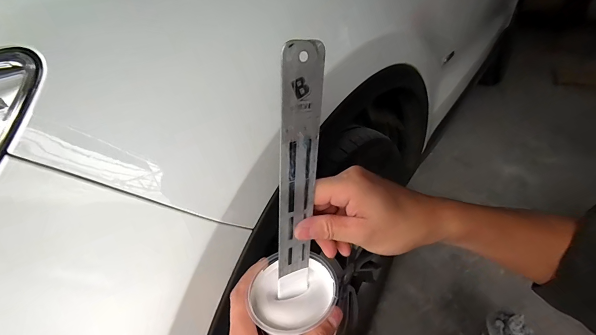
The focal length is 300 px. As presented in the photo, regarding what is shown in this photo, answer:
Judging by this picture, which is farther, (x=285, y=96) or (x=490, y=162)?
(x=490, y=162)

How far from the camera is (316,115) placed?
223 millimetres

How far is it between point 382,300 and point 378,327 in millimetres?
96

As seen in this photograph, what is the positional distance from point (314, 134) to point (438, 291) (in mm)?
1088

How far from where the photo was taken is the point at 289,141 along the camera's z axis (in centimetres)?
22.2

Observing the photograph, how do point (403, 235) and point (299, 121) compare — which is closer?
point (299, 121)

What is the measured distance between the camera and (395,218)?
24.2 centimetres

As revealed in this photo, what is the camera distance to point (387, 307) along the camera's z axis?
1003 millimetres

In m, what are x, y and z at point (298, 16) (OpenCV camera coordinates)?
(0.002, -0.357, 0.718)

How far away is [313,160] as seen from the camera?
0.786 ft

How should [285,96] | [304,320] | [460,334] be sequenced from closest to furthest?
[285,96]
[304,320]
[460,334]

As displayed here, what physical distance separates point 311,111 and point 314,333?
0.596 feet

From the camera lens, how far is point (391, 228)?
243 mm

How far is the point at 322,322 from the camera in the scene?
0.261 metres

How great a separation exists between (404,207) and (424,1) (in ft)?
2.307

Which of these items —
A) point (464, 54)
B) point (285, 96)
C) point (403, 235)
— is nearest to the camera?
point (285, 96)

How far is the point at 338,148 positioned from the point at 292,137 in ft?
1.166

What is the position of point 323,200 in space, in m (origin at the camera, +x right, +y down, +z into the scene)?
(0.022, 0.028, 0.258)

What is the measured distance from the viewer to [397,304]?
1.010 metres

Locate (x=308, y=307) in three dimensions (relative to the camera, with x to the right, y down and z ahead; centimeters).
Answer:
(1.0, 13.0, 28.2)

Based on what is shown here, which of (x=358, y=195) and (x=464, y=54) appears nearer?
(x=358, y=195)

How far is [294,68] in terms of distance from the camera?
0.652ft

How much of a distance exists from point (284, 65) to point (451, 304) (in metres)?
1.106
